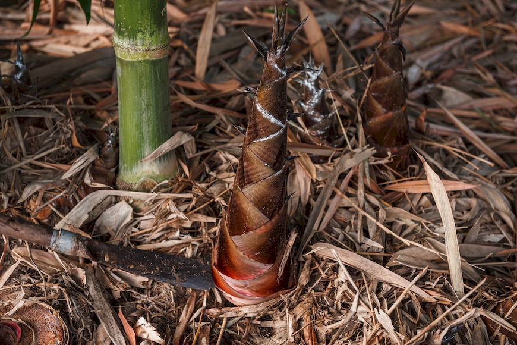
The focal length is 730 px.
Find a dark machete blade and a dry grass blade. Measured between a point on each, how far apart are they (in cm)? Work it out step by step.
Dark machete blade: at (153, 264), depth ≈ 93.7 cm
Dry grass blade: at (447, 227), depth ≈ 90.2 cm
Offset across the image ≈ 37.1 cm
Depth offset = 93.7 − 90.2 = 3.5 cm
Distance = √(offset across the image² + depth offset²) = √(37.1² + 3.5²) = 37.3 cm
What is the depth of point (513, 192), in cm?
109.5
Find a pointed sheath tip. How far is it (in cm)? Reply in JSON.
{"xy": [294, 33], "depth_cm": 78.9}
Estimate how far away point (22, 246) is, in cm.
95.0
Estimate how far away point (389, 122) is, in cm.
101.2
